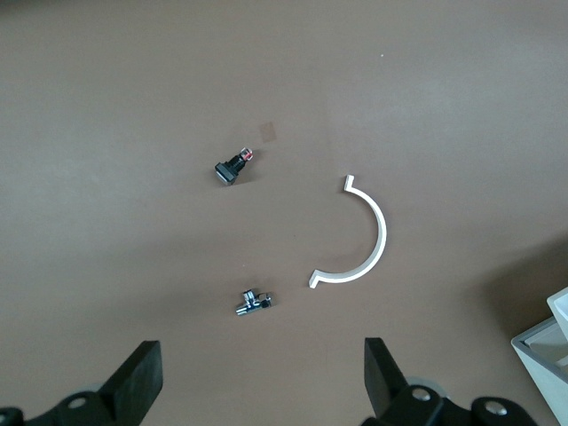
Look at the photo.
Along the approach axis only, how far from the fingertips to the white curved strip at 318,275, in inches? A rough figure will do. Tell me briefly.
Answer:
Around 16 in forward.
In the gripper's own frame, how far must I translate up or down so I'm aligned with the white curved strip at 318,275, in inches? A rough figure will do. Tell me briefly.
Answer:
You'd move 3 in down.
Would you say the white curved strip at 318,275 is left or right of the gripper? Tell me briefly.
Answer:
Right, as far as I can tell.
